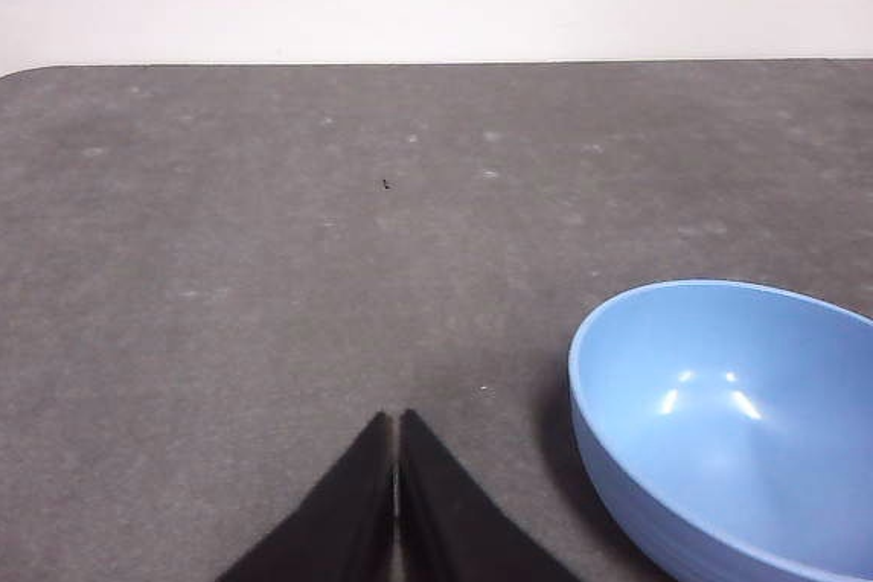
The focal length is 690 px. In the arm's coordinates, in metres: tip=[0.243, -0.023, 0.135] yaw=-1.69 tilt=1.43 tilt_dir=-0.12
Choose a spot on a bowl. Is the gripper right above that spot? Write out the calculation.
Bowl: at (735, 439)
Going straight down, the gripper lands: below the picture
Error right in the picture ~ 0.135 m
Error up in the picture ~ 0.117 m
Picture right, in the arm's axes = (cos(yaw), sin(yaw)) = (cos(-1.69), sin(-1.69)) = (-0.119, -0.993)
Picture up, in the arm's axes = (-sin(yaw), cos(yaw)) = (0.993, -0.119)
Move = error right * picture right + error up * picture up = 0.135 * (-0.119, -0.993) + 0.117 * (0.993, -0.119) = (0.100, -0.148) m
Target = tip + move = (0.243, -0.023) + (0.100, -0.148) = (0.343, -0.171) m
Length of the move = sqrt(0.100**2 + (-0.148)**2) = 0.179 m
Lined up (within 0.02 m)? 0.179 >= 0.02, so no
